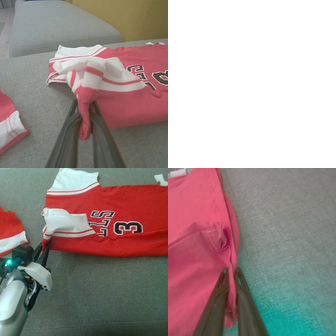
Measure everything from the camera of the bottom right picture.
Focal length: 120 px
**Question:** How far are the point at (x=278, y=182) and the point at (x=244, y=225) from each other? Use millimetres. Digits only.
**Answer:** 75

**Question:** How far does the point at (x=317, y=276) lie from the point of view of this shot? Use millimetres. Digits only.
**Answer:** 102

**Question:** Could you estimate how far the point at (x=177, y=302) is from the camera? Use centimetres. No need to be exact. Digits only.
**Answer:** 8

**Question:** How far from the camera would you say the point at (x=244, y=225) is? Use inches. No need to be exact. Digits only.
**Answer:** 5

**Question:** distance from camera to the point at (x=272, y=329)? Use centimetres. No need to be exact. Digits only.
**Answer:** 8

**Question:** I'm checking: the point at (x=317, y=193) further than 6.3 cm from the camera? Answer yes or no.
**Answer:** Yes

